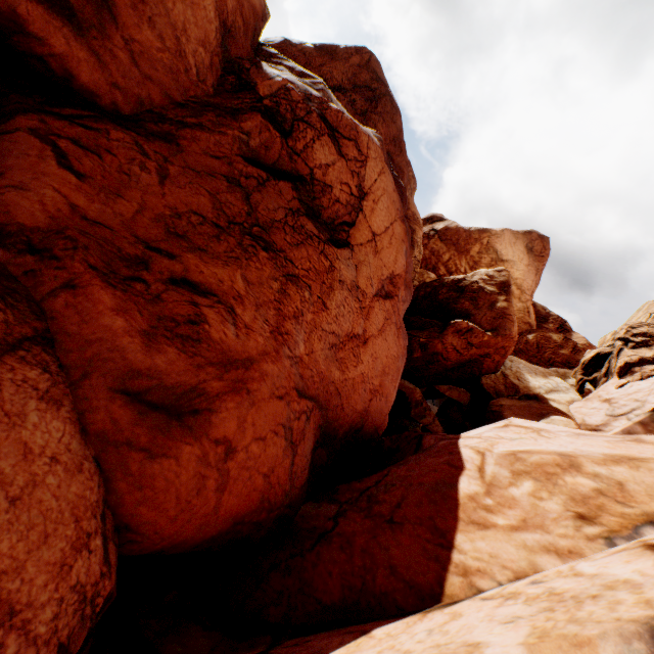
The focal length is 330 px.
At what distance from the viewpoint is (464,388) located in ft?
114

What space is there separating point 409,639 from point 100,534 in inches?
168

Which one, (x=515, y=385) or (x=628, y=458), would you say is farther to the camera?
(x=515, y=385)

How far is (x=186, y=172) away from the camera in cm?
858

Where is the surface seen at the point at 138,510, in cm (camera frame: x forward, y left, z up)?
(497, 286, -279)

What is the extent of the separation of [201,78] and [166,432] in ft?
35.8

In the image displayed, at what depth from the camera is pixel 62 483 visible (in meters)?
4.18

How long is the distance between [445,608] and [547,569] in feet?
6.57

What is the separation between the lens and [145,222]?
6.91 metres

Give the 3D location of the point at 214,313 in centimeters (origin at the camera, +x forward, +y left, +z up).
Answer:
(638, 220, 27)

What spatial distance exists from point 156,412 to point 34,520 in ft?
6.13

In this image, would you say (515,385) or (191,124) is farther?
(515,385)

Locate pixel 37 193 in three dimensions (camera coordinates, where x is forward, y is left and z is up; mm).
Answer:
(5762, 5105, 2350)

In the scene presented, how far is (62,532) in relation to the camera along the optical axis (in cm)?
399

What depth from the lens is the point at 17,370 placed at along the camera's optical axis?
427cm

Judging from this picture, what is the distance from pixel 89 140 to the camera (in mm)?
7086

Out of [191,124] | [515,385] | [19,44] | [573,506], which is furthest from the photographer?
[515,385]

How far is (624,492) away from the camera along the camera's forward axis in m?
6.30

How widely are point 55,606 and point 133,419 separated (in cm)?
215

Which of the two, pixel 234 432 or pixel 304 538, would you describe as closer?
pixel 234 432

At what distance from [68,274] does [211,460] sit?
3.73 m

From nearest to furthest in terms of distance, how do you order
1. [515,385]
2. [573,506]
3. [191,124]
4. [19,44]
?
[573,506], [19,44], [191,124], [515,385]

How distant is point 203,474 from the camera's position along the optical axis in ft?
18.2
